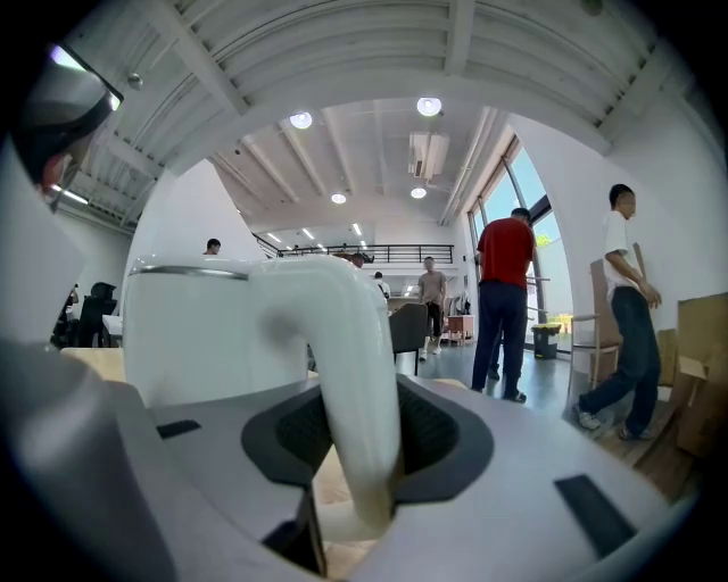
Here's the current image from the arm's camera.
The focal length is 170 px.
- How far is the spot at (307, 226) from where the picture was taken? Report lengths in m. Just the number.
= 6.59
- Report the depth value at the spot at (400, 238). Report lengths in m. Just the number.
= 6.15
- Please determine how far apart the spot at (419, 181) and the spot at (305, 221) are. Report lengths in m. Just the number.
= 4.71
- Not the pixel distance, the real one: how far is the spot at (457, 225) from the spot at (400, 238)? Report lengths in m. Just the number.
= 2.05
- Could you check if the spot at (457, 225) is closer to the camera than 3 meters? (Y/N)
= N
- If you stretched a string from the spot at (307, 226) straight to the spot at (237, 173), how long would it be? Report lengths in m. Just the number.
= 3.42
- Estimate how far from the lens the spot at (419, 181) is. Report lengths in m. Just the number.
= 5.33
